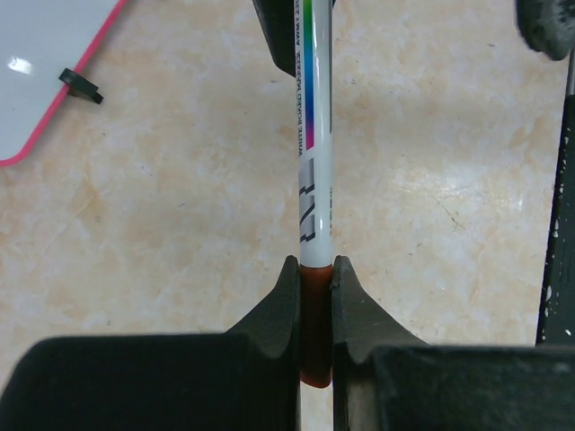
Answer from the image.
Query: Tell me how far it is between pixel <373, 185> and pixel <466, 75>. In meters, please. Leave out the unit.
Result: 0.157
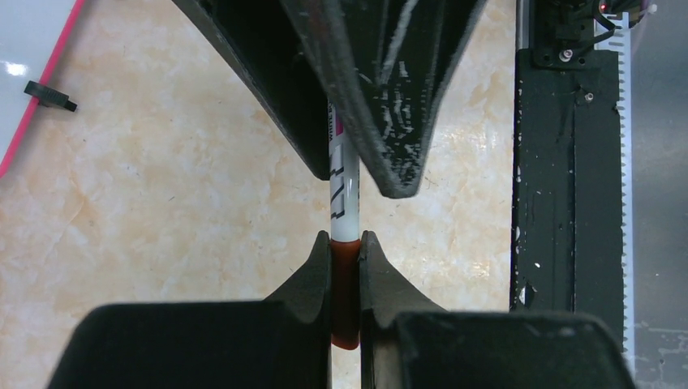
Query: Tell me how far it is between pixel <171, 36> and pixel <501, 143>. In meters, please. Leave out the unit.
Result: 0.381
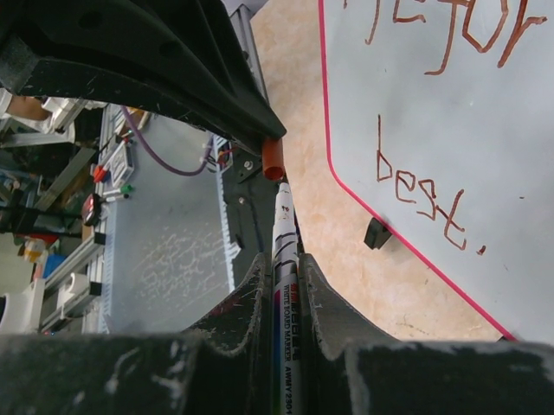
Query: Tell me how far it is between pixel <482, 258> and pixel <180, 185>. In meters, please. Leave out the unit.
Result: 0.555
